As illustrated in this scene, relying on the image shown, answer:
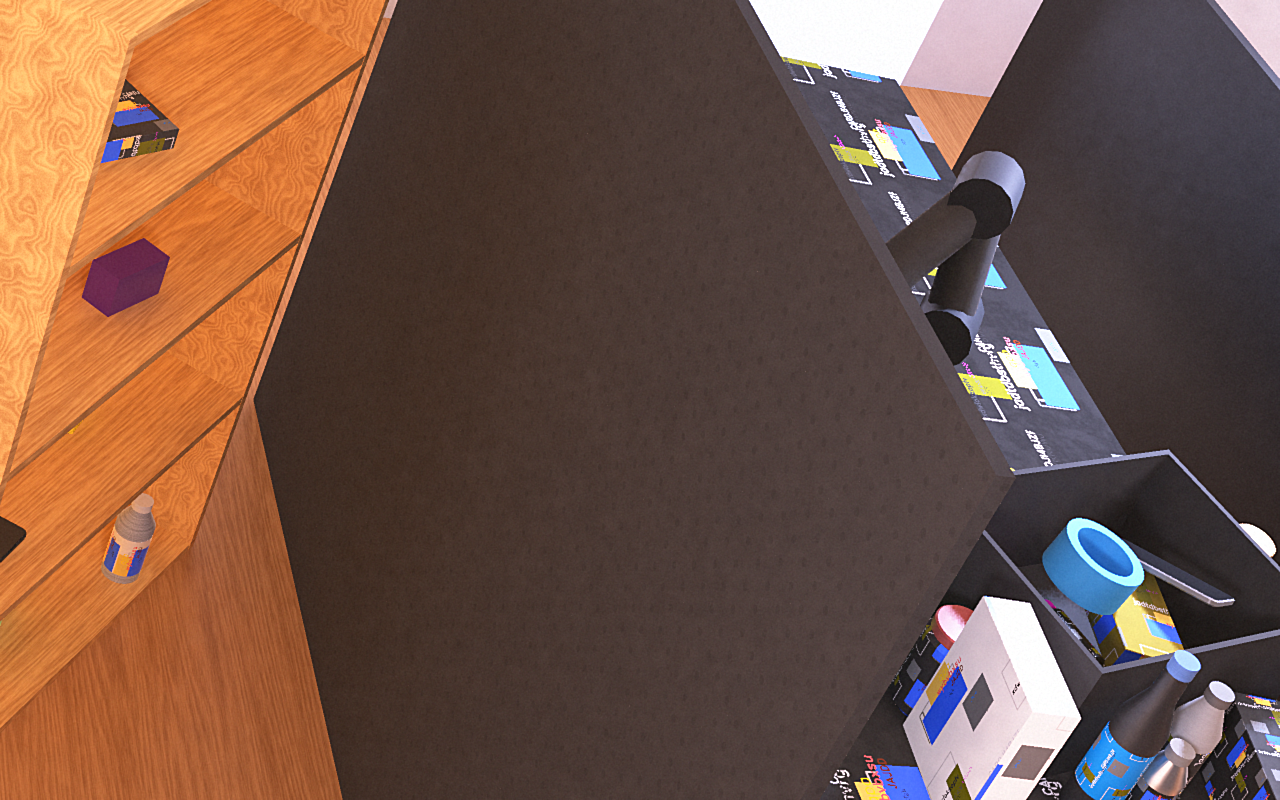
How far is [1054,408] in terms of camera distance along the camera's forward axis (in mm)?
3218

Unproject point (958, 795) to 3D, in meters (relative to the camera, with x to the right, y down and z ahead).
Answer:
(0.327, 0.406, 2.438)

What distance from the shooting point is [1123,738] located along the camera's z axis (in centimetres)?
248.4

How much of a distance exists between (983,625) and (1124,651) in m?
0.26

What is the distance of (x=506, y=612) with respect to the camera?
9.478ft

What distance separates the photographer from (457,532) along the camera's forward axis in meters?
3.06

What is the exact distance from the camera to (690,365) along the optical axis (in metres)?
2.52

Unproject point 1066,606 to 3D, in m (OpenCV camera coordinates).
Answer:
(0.513, 0.249, 2.856)

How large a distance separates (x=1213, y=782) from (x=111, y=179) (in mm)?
1417

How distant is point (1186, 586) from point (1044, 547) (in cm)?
22.4

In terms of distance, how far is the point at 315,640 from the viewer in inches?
138.80

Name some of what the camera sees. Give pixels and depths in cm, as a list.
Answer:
- box (992,709): 240.6 cm

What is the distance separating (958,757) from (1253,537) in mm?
603

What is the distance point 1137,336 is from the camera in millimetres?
3524

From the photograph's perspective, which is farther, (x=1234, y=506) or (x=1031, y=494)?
(x=1234, y=506)

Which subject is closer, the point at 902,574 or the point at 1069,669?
the point at 902,574

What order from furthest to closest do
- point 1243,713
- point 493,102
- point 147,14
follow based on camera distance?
point 493,102
point 1243,713
point 147,14

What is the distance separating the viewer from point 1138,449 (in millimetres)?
3491
